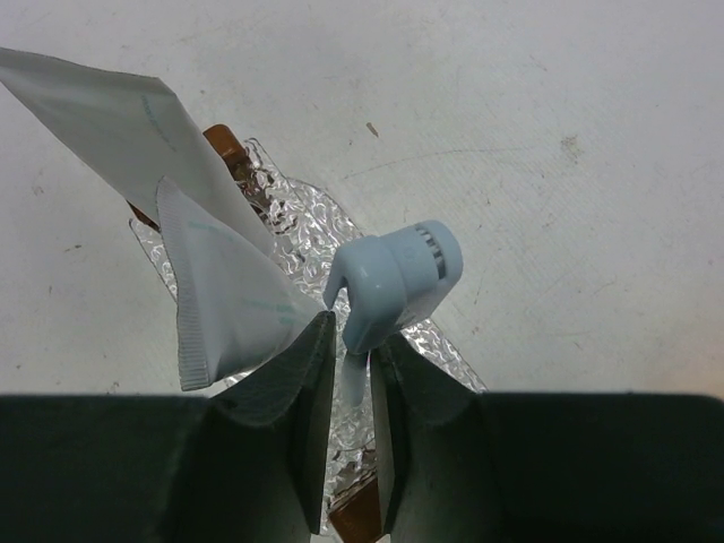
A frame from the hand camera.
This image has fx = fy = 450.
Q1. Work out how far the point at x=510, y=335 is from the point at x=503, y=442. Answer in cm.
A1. Measured point to point, the point at x=510, y=335 and the point at x=503, y=442 are 24.5 centimetres apart.

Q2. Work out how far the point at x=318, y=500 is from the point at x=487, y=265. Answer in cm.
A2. Measured point to point, the point at x=318, y=500 and the point at x=487, y=265 are 20.0 centimetres apart.

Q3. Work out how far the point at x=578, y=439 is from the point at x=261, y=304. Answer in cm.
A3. Measured point to point, the point at x=578, y=439 and the point at x=261, y=304 are 11.4 centimetres apart.

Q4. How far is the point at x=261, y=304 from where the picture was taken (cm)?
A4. In this image, the depth of the point at x=261, y=304 is roughly 13.6 centimetres.

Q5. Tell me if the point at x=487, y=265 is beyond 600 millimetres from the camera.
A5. nope

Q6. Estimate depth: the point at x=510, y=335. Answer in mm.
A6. The distance from the camera to the point at x=510, y=335 is 262 millimetres.

